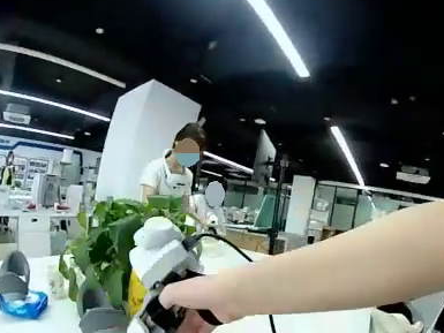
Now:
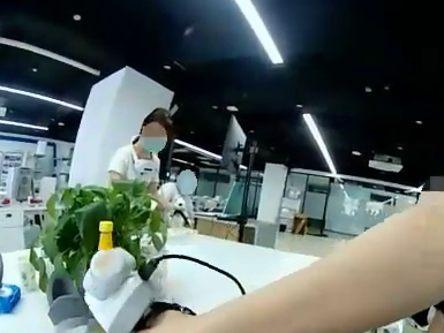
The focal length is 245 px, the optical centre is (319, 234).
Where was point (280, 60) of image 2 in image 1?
[306, 74]
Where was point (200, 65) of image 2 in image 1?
[226, 78]
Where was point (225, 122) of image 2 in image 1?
[255, 136]
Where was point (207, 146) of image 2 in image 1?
[235, 159]
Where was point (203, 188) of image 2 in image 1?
[231, 199]
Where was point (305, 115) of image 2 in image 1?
[332, 128]
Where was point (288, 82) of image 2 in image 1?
[315, 95]
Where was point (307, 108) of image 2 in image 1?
[335, 121]
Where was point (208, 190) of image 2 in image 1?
[236, 201]
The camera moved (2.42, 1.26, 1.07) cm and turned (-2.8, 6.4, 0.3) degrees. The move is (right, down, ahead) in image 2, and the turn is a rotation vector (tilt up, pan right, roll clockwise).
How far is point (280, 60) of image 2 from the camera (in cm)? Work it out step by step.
Same point in image 1: (306, 74)
Lens distortion: too large to triangulate
Depth: about 203.6 cm
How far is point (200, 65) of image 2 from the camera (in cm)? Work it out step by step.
Same point in image 1: (226, 78)
Lens distortion: too large to triangulate
Depth: about 235.1 cm
